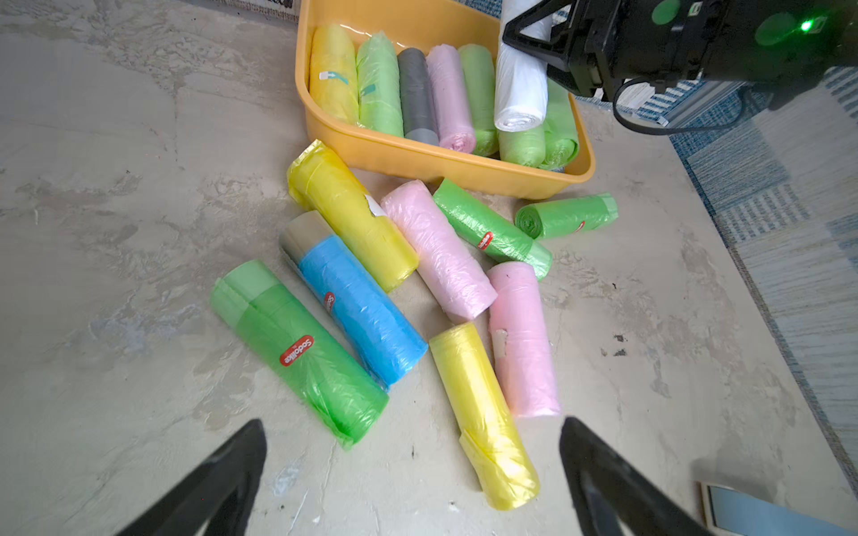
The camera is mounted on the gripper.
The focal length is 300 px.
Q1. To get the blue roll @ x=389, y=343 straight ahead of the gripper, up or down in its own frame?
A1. For pointing at the blue roll @ x=389, y=343, the required vertical shift in the gripper's frame is down.

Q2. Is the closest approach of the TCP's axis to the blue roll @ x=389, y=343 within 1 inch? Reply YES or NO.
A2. NO

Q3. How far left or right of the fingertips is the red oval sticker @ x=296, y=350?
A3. The TCP must translate sideways to align with the red oval sticker @ x=296, y=350, by 3.3 inches to the left.

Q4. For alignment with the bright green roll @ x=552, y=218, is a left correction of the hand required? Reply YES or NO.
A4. NO

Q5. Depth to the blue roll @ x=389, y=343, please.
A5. The scene depth at the blue roll @ x=389, y=343 is 9.1 inches.

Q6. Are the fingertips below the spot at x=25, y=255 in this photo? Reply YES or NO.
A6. YES.

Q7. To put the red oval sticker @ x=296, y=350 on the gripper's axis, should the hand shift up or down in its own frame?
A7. In the gripper frame, pointing straight at the red oval sticker @ x=296, y=350 requires the gripper to move down.

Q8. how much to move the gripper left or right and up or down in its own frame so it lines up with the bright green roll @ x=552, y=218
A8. To center the bright green roll @ x=552, y=218 on the tool axis, the gripper moves 6.3 inches to the right and 1.1 inches down.

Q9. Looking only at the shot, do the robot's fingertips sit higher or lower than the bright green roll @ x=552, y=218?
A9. In the shot, the robot's fingertips appear lower than the bright green roll @ x=552, y=218.

